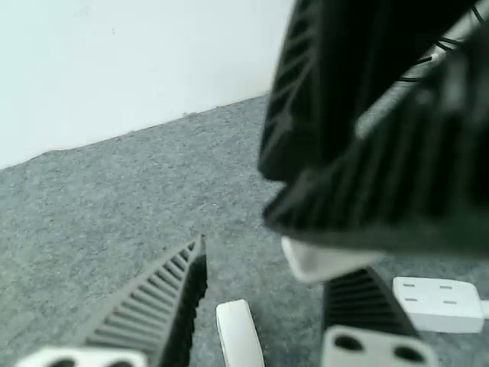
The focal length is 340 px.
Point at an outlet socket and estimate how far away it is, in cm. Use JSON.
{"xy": [439, 305], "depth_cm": 22.0}
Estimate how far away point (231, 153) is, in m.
0.397
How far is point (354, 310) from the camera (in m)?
0.090
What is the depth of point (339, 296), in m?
0.096
